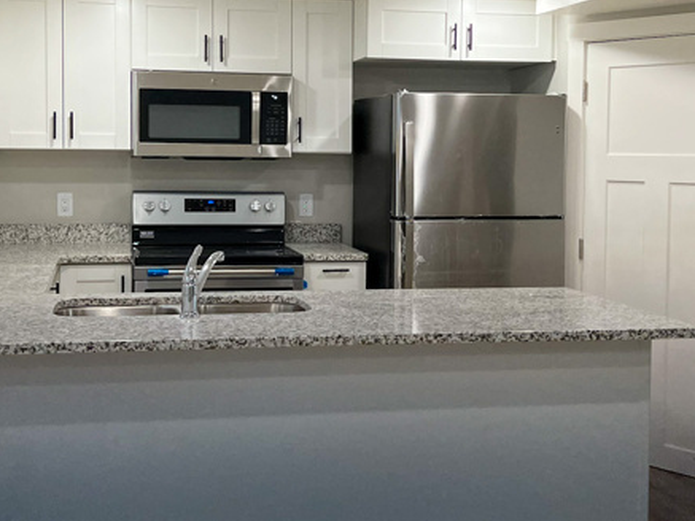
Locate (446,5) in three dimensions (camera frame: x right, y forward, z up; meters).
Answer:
(0.47, 4.44, 1.21)

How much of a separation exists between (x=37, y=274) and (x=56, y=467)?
129 centimetres

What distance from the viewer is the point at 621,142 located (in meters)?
4.28

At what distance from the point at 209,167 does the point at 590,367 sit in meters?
2.64

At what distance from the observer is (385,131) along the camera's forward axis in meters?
4.34

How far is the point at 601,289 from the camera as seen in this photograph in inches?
173

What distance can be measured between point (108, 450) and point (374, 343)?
0.75 m

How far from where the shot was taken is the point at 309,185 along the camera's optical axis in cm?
499

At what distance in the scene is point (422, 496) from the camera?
2740 mm

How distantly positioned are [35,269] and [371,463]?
1.76 meters

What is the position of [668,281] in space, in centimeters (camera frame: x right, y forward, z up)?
(140, 418, -9)

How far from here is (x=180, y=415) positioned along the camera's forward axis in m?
2.57

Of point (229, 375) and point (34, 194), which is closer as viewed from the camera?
point (229, 375)

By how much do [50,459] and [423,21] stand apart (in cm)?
276

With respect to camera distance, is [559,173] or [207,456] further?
[559,173]

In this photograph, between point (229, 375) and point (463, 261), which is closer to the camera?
point (229, 375)

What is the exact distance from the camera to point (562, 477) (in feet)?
9.24

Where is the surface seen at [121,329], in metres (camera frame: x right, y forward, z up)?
(-0.58, 2.50, -0.18)

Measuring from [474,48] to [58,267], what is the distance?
2149mm

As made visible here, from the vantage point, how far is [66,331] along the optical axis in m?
2.45

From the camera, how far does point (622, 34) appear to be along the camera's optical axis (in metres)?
4.19
